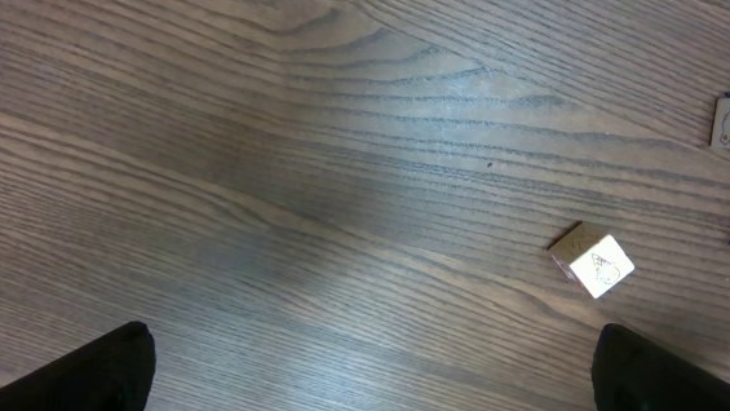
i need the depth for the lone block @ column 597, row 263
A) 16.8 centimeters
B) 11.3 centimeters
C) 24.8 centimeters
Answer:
C)
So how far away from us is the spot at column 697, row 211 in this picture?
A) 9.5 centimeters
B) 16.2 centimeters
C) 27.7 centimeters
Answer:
C)
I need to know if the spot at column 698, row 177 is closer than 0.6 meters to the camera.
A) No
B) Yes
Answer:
B)
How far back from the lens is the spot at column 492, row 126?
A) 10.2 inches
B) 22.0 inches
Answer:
A)
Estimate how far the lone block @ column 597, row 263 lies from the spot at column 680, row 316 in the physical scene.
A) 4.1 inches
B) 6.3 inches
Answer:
A)
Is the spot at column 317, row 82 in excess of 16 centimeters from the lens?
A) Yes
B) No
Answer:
A)
